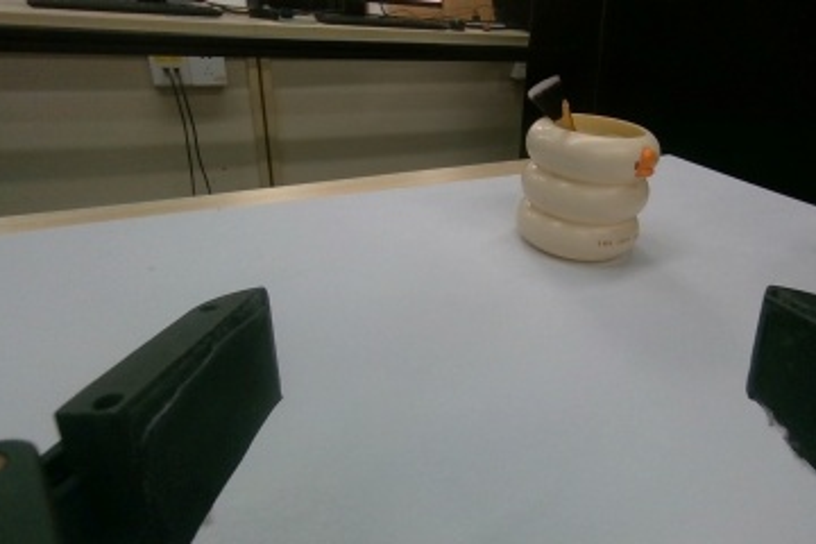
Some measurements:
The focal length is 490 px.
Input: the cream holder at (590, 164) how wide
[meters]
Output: Approximately 0.096 m.
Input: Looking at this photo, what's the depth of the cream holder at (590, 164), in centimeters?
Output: Approximately 35.0 cm.
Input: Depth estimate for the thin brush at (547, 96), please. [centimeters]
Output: Approximately 36.3 cm.
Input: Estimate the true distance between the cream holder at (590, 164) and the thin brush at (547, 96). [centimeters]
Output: Approximately 6.2 cm.
